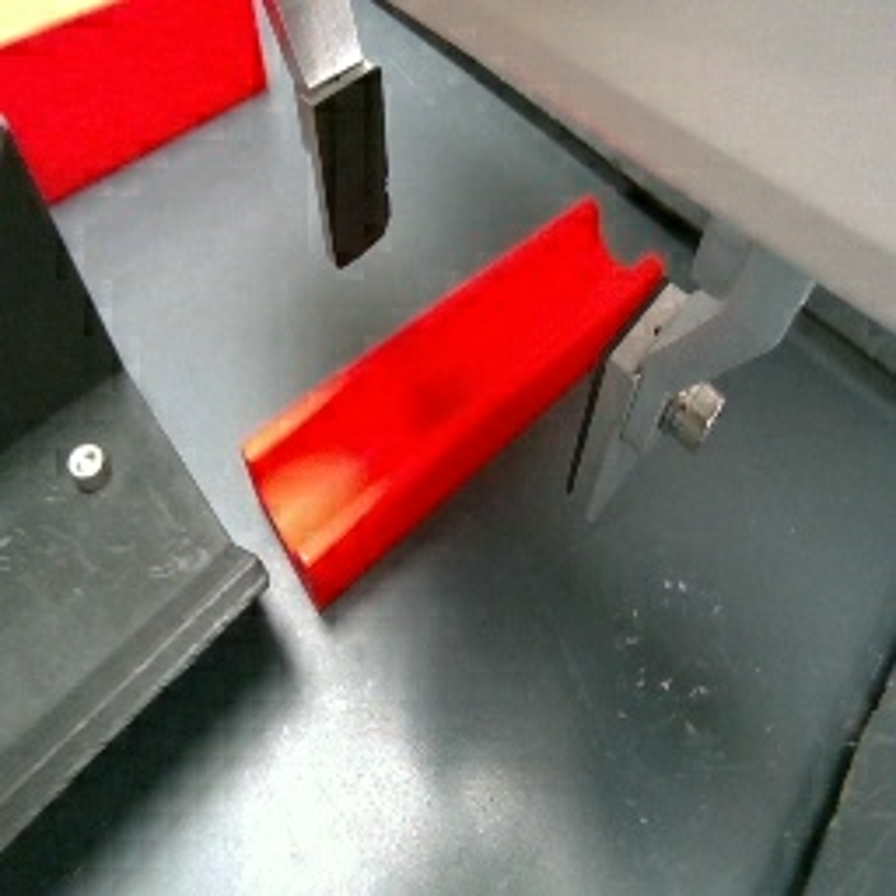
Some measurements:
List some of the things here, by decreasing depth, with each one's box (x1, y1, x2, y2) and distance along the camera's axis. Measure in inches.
red box: [0, 0, 266, 200], 9.0 in
red plastic channel block: [245, 200, 662, 609], 7.0 in
black metal bracket: [0, 119, 266, 847], 6.2 in

